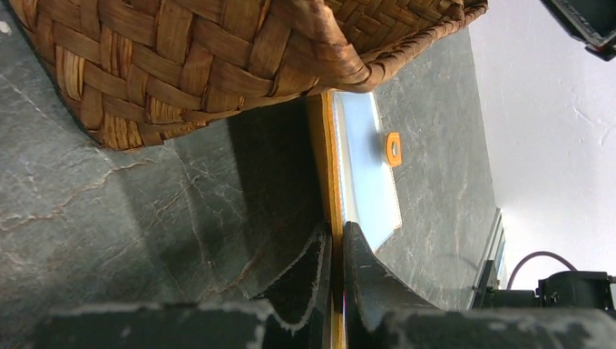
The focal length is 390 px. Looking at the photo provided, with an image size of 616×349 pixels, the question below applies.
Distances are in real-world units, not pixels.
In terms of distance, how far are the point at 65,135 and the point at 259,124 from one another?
78 mm

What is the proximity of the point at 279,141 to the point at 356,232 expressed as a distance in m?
0.070

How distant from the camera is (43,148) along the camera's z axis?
103 millimetres

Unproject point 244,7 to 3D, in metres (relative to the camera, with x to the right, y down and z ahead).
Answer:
(-0.012, -0.032, 0.077)

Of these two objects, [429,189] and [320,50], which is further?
[429,189]

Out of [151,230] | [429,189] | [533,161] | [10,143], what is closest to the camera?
[10,143]

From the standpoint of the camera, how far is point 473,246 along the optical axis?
1.664 ft

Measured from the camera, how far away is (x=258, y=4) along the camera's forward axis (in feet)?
0.249

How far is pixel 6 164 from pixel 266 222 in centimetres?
9.1

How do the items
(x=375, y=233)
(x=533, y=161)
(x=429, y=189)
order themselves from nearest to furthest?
(x=375, y=233) < (x=429, y=189) < (x=533, y=161)

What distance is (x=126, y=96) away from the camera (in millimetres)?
99

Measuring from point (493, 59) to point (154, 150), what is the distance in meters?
0.707

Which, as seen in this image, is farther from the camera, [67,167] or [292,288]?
[67,167]

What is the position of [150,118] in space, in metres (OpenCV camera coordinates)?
(-0.039, -0.014, 0.101)

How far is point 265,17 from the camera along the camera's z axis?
0.077 meters

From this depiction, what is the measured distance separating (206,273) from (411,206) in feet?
0.709

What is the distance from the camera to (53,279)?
101 millimetres

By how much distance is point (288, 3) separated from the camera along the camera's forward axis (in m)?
0.073

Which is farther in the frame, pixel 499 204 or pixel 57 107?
pixel 499 204

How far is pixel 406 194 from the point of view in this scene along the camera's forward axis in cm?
31.3

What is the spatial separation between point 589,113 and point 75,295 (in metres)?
0.772

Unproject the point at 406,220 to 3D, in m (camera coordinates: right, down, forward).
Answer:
(0.079, 0.037, 0.307)

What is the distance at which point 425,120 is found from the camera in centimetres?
37.8
